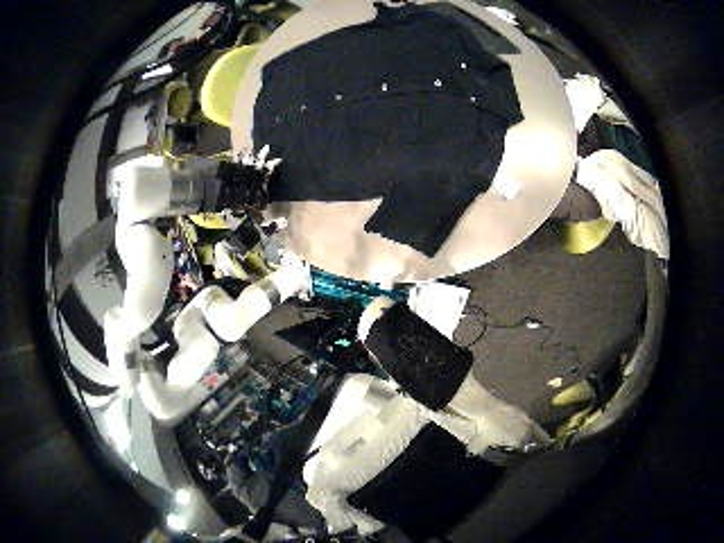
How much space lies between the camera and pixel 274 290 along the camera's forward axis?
0.47m

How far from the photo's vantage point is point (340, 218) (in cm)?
36.4

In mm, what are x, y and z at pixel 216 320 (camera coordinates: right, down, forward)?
(-340, 128, 328)

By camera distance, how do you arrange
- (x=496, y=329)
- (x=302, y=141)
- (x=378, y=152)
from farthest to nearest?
(x=496, y=329) > (x=302, y=141) > (x=378, y=152)

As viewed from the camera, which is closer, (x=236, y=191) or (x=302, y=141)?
(x=236, y=191)

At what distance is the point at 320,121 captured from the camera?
0.28 m

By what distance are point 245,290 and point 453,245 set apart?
519 mm

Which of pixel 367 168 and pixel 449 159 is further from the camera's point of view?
pixel 367 168

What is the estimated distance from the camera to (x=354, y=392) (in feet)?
0.70

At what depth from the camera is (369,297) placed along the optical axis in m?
0.50

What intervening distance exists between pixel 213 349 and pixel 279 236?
0.36 meters

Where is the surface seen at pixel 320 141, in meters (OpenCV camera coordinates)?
(-0.076, -0.265, 0.303)

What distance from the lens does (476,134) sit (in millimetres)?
185

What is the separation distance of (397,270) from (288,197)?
0.32m

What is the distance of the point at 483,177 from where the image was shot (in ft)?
0.69

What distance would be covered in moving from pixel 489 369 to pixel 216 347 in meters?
1.89

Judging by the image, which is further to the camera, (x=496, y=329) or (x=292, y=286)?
(x=496, y=329)

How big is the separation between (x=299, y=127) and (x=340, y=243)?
0.29 m

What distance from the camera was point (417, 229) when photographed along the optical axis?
29.6 centimetres

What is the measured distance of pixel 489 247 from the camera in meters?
0.25

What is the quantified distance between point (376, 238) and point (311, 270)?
0.970 feet

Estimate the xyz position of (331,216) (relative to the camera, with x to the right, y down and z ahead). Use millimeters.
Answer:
(-56, -116, 373)

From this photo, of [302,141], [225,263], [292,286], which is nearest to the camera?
[302,141]
